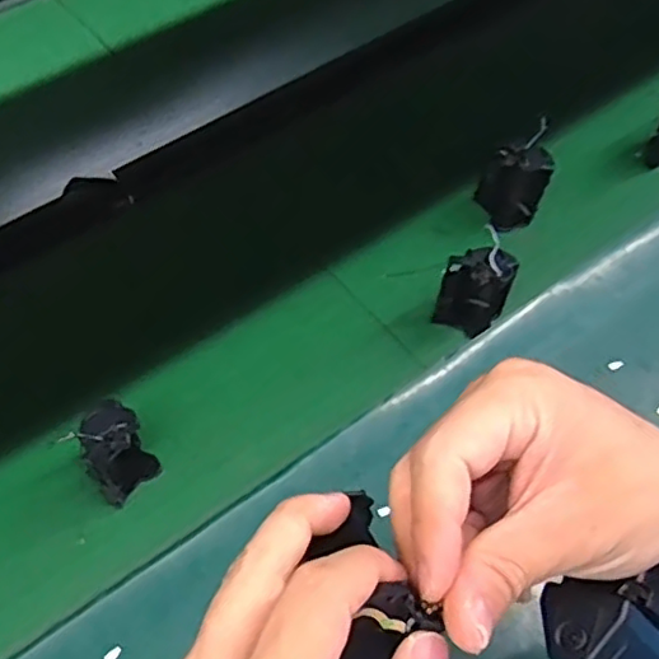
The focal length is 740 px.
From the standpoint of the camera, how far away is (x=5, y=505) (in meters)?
0.502

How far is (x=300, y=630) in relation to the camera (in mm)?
203

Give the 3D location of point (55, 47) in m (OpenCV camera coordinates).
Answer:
(-0.294, -0.297, 0.800)

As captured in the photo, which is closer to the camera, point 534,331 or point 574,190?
point 534,331

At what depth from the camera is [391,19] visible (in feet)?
3.680

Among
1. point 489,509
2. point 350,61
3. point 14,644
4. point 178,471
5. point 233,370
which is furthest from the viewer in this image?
point 350,61

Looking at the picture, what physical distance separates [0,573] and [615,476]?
402 mm

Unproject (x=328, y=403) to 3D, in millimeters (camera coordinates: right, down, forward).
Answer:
(-2, 58, 560)

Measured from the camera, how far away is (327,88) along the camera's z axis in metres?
0.899

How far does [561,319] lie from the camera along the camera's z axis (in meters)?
0.592

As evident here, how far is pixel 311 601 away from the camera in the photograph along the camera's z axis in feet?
0.683

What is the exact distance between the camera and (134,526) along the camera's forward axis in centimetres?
49.1

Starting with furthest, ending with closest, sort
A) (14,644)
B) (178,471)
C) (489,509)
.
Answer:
(178,471) → (14,644) → (489,509)

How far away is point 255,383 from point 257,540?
0.329m

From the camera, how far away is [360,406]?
55.5 centimetres

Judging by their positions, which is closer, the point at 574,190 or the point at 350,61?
the point at 574,190

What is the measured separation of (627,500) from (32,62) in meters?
0.752

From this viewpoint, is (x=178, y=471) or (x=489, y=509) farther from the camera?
(x=178, y=471)

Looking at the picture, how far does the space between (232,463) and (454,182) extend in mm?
548

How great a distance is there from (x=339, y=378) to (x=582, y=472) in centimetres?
33.2

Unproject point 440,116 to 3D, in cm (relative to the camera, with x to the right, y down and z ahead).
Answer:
(12.8, -24.6, 91.1)

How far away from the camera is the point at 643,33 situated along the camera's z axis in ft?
4.283

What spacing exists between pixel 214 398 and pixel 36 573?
0.180 m
